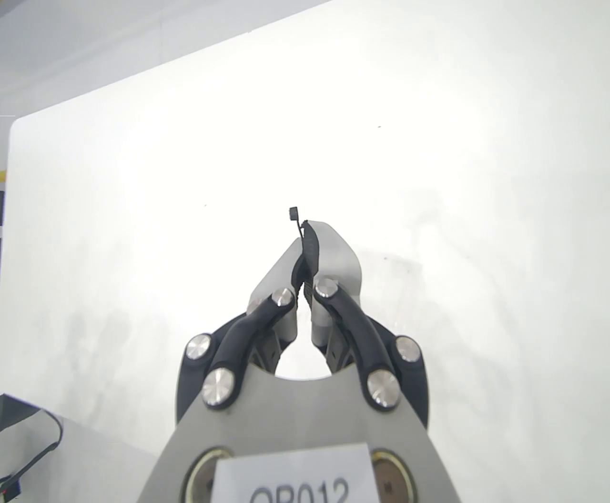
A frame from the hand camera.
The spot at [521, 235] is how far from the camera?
about 19.1 cm

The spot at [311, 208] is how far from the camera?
about 25.0 cm

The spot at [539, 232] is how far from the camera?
about 18.7 cm

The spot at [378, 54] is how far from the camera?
about 22.7 cm

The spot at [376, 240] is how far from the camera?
about 22.8 cm

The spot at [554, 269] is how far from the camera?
about 18.3 cm

